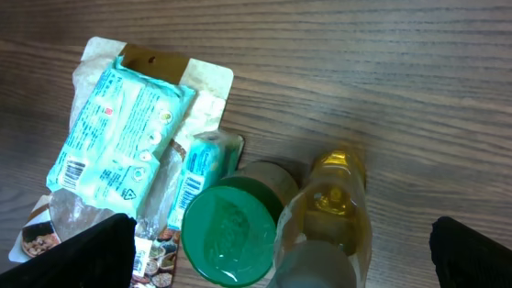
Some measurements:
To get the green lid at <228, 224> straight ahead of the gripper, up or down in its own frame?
Down
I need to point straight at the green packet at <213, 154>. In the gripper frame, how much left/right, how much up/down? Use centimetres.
Left 5.6 centimetres; down 4.1 centimetres
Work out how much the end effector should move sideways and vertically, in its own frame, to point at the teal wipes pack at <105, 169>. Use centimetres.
Left 15.3 centimetres; down 6.6 centimetres
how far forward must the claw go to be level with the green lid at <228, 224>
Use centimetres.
6.9 centimetres
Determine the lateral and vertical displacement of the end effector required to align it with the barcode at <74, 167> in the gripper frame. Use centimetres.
Left 17.5 centimetres; down 6.2 centimetres
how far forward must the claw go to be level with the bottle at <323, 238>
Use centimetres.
1.4 centimetres
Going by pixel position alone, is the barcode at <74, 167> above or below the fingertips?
Above
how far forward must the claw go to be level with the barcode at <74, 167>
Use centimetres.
12.9 centimetres
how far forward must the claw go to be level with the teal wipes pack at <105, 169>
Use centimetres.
13.3 centimetres
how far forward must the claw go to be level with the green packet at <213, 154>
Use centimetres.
11.6 centimetres
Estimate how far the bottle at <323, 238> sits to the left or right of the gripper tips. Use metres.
Right 0.013 metres
